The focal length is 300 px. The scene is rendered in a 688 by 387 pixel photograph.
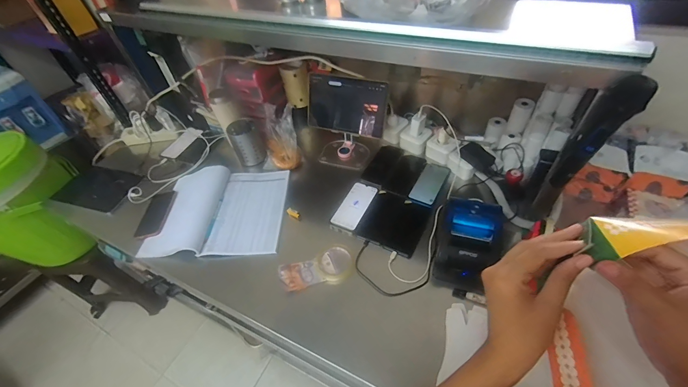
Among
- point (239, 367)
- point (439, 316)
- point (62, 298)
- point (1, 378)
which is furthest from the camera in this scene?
point (62, 298)

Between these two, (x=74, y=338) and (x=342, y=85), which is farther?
(x=74, y=338)

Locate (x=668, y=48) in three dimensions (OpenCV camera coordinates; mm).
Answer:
(739, -329, 691)

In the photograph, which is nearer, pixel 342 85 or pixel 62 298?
pixel 342 85

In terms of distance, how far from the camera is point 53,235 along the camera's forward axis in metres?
1.066

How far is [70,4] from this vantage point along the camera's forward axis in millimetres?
1137

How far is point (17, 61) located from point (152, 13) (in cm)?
148.3

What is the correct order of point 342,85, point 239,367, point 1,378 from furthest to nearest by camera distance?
point 1,378 → point 239,367 → point 342,85

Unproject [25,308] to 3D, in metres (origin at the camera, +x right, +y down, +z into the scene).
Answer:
(-1.560, 0.562, 1.489)

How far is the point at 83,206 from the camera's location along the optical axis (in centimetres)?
93.3

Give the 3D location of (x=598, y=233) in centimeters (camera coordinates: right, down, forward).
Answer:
(23.2, 3.7, 27.7)

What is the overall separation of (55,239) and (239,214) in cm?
77.2

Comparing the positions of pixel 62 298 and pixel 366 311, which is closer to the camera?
pixel 366 311

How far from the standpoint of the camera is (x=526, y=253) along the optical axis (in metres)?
0.286

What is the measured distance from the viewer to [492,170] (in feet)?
2.745

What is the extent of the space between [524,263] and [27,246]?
1.483 meters

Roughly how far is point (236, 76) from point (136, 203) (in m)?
0.501

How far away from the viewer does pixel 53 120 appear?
4.936ft

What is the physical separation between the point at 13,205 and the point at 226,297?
78.0 centimetres

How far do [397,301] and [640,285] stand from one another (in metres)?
0.451

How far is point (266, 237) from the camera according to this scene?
804 millimetres

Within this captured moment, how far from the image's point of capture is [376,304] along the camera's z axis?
682mm

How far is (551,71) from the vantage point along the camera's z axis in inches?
20.02
